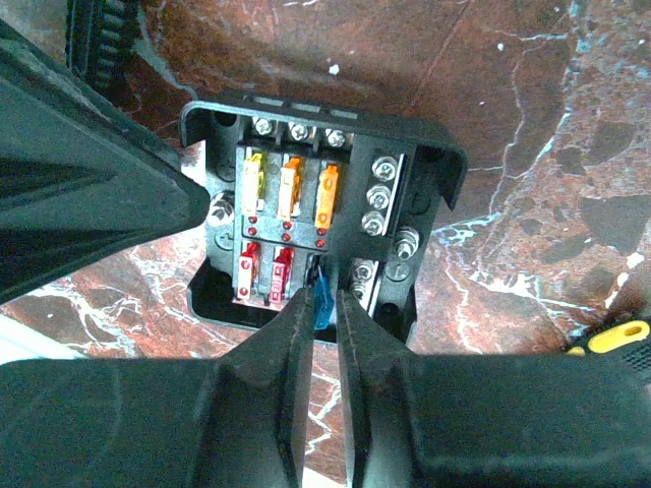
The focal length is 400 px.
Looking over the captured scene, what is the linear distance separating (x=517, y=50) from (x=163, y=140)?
132 mm

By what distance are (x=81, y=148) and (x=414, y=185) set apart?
0.102 meters

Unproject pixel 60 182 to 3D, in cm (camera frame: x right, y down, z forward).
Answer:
(-6.5, -1.6, 9.6)

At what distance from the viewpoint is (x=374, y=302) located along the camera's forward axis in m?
0.154

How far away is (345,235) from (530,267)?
8.4 centimetres

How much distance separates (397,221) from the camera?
13.7 centimetres

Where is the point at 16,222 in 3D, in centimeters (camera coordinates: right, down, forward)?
(-7.5, -0.6, 9.5)

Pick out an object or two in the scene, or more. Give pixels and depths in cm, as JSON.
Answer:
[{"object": "fuse box", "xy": [315, 153], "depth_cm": 13.1}, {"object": "small blue fuse", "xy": [323, 305], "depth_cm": 15.0}]

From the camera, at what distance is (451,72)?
0.134 metres

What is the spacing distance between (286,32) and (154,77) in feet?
0.174

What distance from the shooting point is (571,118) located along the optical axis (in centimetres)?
13.7

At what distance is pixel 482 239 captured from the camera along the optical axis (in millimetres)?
163

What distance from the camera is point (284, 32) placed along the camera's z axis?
134mm

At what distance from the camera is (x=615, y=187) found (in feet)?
0.480

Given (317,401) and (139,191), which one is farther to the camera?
(317,401)

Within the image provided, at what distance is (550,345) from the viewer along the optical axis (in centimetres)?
18.5

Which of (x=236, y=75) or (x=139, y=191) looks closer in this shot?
(x=139, y=191)

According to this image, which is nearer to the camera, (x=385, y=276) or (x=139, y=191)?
(x=139, y=191)
